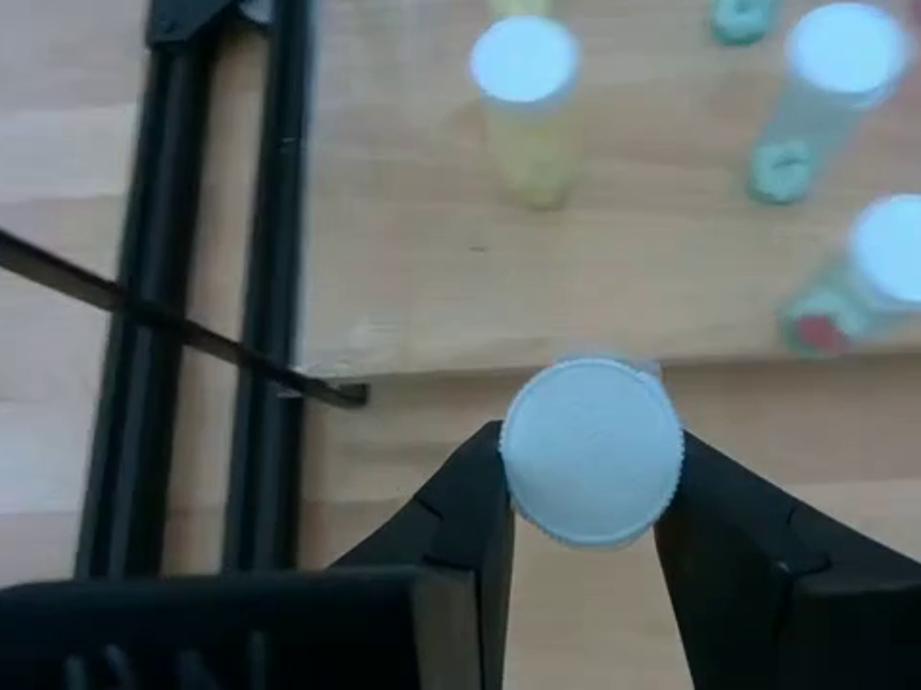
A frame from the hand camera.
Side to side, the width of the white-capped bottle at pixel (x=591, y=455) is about 2.6 cm.
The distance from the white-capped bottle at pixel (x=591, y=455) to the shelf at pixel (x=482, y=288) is 13.1 cm.
